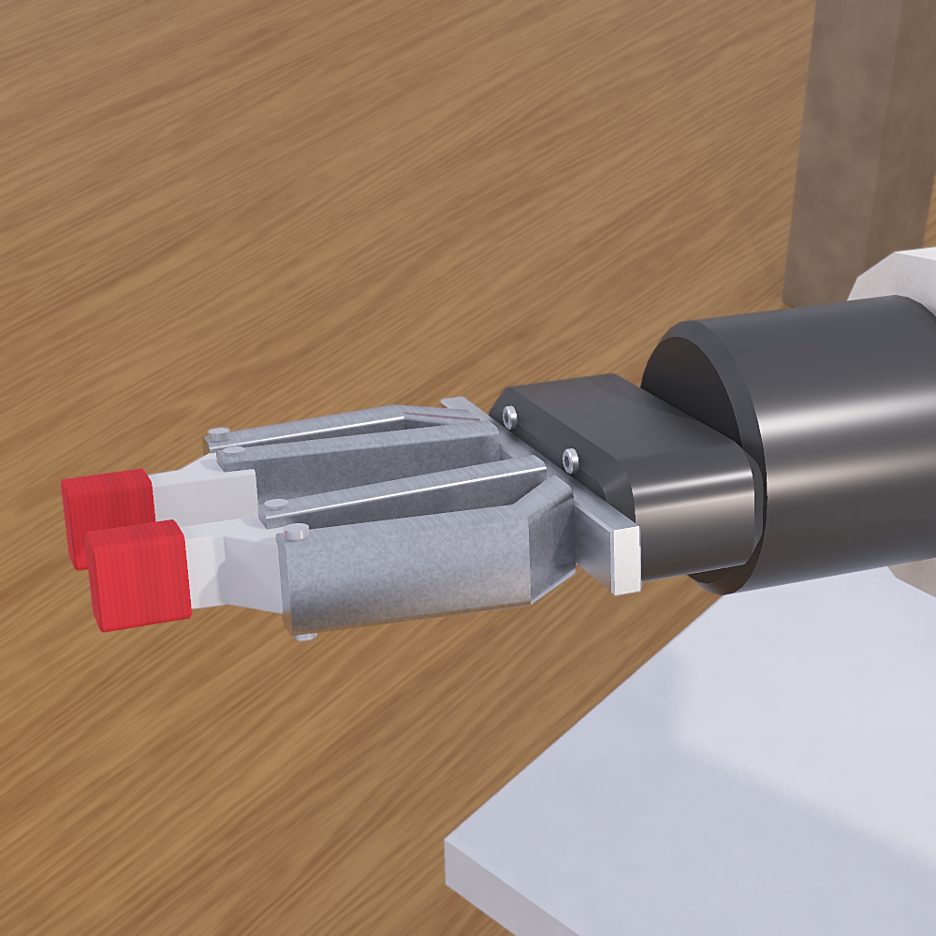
Measure the point at column 164, row 458 to the point at column 914, row 460, straight line. I need it in cm. Format: JSON
=> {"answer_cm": 153}
What depth does the camera see the point at column 164, row 458 at? I need it in cm. Format: JSON
=> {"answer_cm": 184}
Would you say the point at column 638, row 359 sits under 120 centimeters away from the camera? Format: JSON
=> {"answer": false}
